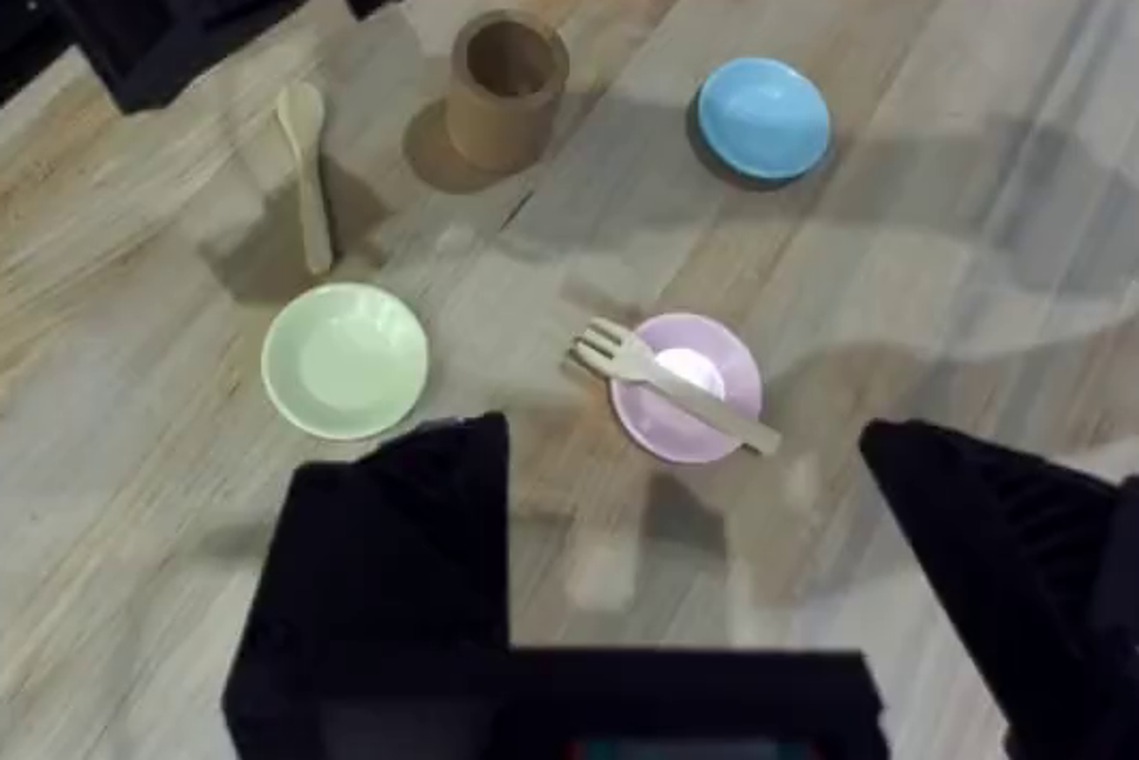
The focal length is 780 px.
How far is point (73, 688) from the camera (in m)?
0.334
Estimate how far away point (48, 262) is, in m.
0.382
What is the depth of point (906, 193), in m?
0.462
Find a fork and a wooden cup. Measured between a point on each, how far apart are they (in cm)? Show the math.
Fork: pixel (611, 350), depth ≈ 39.0 cm
Wooden cup: pixel (510, 61), depth ≈ 40.7 cm
Gap in the image plane ≈ 16.0 cm
Depth gap = 40.7 - 39.0 = 1.7 cm
Total distance = √(gap in the image plane² + depth gap²) = √(16.0² + 1.7²) = 16.1 cm
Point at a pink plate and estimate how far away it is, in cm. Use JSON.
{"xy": [701, 352], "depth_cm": 40.7}
